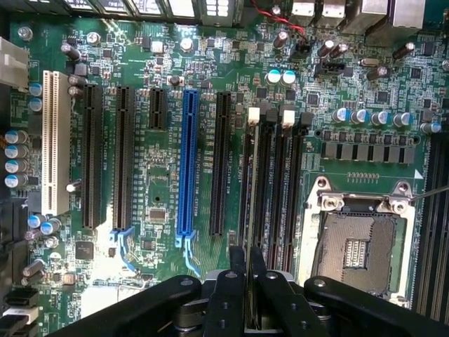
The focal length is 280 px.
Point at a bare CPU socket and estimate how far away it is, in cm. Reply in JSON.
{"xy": [357, 246], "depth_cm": 18.5}
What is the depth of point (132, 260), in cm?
18.4
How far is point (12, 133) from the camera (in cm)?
16.7
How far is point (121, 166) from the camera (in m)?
0.172
